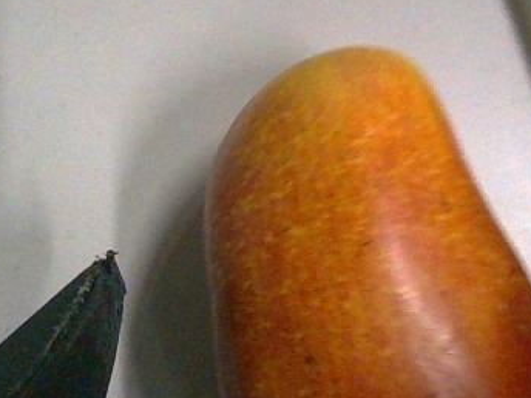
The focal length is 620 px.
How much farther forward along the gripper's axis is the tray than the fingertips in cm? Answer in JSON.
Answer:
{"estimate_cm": 7.1}
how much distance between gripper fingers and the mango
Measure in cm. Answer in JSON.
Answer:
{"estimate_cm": 1.7}
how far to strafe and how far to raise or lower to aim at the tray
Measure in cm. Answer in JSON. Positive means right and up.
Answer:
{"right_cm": -8.3, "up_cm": 0.3}
